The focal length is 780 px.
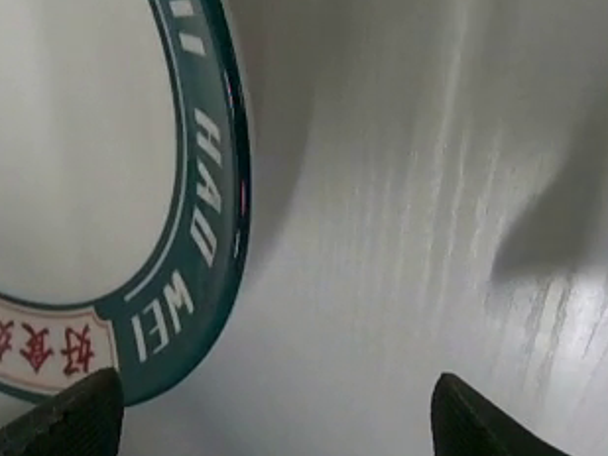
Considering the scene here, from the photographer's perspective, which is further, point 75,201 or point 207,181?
point 75,201

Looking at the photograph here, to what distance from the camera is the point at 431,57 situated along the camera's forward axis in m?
0.14

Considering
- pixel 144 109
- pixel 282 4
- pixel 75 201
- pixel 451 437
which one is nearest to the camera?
pixel 451 437

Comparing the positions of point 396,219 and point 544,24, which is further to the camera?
point 396,219

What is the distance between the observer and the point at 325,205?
167mm

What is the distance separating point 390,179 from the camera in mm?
156

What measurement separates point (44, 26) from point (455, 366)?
0.396 feet

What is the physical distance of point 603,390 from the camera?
15.6 centimetres

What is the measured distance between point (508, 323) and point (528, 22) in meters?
0.06

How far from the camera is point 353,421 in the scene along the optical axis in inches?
7.73

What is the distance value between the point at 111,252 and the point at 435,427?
0.10 metres

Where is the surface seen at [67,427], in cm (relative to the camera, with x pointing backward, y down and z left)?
(-11.5, 3.0, 3.6)

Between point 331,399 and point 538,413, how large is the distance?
0.05 meters

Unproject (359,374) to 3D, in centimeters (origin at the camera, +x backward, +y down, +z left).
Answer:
(-18.7, 3.6, -1.3)

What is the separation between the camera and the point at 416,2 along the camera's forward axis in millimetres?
137

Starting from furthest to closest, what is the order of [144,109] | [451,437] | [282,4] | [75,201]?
[75,201] > [144,109] > [282,4] > [451,437]

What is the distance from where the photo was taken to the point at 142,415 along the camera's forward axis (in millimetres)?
242

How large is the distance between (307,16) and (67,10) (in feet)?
0.19

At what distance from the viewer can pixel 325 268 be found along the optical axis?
6.93 inches

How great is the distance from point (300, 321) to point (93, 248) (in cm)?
6.3

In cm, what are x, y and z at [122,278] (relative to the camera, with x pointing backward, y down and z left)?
(-20.5, 1.3, 4.8)

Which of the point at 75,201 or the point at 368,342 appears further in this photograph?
the point at 75,201

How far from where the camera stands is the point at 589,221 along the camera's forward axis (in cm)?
14.0
